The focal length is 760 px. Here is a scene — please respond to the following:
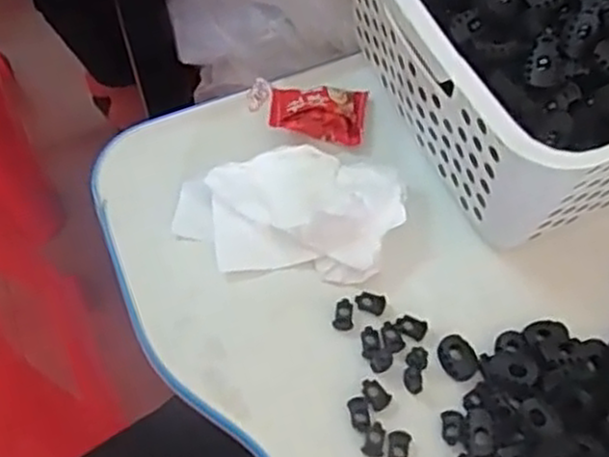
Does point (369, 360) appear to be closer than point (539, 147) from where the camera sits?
No

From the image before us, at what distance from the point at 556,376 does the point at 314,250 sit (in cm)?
13.3

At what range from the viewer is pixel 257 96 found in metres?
0.457

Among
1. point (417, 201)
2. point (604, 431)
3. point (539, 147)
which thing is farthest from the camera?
point (417, 201)

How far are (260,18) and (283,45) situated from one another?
23mm

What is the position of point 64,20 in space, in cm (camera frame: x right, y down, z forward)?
(-27.8, -24.0, 86.9)

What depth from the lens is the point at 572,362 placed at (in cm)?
36.3

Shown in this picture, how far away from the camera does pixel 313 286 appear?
15.62 inches

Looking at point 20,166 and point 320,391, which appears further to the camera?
point 20,166

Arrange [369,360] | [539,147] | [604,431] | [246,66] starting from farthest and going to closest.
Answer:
[246,66] > [369,360] > [604,431] > [539,147]

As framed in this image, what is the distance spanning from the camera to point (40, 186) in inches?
42.23

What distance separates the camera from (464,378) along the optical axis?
14.66 inches

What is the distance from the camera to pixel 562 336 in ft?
1.231

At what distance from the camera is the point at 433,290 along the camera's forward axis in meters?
0.396

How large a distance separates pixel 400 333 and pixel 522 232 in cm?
8.3

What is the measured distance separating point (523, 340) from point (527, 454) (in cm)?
5.9

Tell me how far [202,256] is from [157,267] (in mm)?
25

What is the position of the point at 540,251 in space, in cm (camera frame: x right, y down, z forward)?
(12.5, 1.2, 40.7)

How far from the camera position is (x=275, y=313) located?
1.282ft

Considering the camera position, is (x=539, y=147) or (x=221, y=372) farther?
(x=221, y=372)

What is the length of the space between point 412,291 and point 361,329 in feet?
0.114

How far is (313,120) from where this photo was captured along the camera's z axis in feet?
1.404

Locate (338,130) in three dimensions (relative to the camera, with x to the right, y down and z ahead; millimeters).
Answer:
(19, -56, 435)
